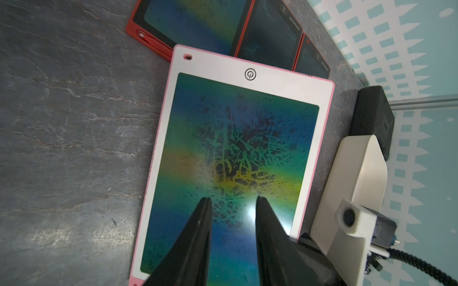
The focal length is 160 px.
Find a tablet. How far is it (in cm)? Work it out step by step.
Position in the image: (244, 114)
Edges: (150, 164), (307, 197)
Apparent size = sqrt((307 - 150)^2 + (197 - 164)^2) = 160 px
Physical size ≈ 18.6 cm
Distance = focal length * physical size / apparent size = 160 * 18.6 / 160 = 18.6 cm
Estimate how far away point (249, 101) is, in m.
0.182
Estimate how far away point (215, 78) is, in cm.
18.2
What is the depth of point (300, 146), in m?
0.185
